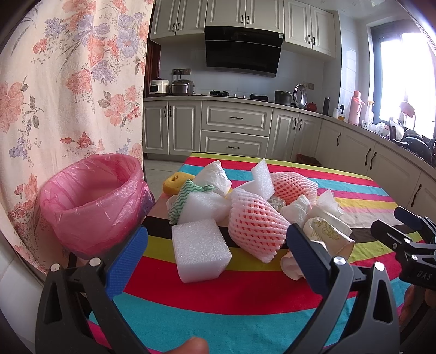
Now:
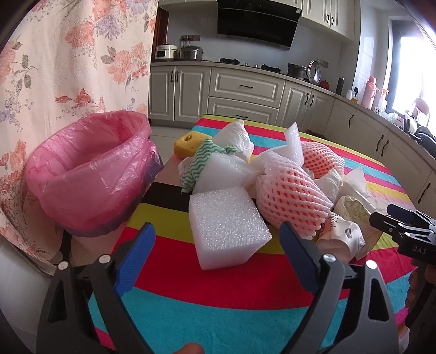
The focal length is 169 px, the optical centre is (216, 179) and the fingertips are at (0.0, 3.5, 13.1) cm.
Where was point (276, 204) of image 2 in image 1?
[239, 231]
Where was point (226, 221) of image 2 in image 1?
[197, 244]
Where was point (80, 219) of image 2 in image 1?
[87, 244]
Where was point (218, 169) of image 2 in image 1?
[195, 205]
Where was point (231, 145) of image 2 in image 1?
[208, 184]
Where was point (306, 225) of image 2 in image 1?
[267, 246]
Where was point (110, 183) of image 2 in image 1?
[112, 217]
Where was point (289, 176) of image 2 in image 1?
[249, 208]
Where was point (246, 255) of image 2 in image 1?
[215, 270]
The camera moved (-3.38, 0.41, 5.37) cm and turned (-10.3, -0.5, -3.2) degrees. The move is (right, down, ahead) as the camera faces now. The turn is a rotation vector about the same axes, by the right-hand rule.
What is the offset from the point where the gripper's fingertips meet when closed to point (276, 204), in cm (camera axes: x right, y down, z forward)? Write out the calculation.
Same point in image 1: (239, 231)
Lens distortion: small
With the camera's turn undone = (239, 231) rotated by (10.3, 0.5, 3.2) degrees = (238, 200)
Disparity in x = 238 - 276 = -38 px
Pixels from centre = 238 - 216 = 22 px
Depth = (focal length · move right - pixels from centre · move ahead) / disparity = (169 · (-3.38) - 22 · 5.37) / (-38) = (-571.22 - 118.14) / (-38) = -689.36 / (-38) = 18.1 cm
Right of the camera ≈ 6.7 cm
Down from the camera ≈ 2.9 cm
Offset = (right, down, depth) - fingertips = (6.7, 2.9, 18.1) - (0.0, 3.5, 13.1) = (6.7, -0.6, 5.0) cm
Would closing now pinch that exact spot? no
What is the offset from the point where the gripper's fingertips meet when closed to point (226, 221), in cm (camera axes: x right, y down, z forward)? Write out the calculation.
Same point in image 1: (197, 244)
Lens distortion: too large to triangulate
Depth by eye ≈ 14.6 cm
Right of the camera = (x - centre x) · depth / focal length = (226 - 216) · 14.6 / 169 = 0.9 cm
Down from the camera = (y - centre y) · depth / focal length = (221 - 179) · 14.6 / 169 = 3.6 cm
Offset = (right, down, depth) - fingertips = (0.9, 3.6, 14.6) - (0.0, 3.5, 13.1) = (0.9, 0.1, 1.5) cm
Would closing now pinch that exact spot? maybe
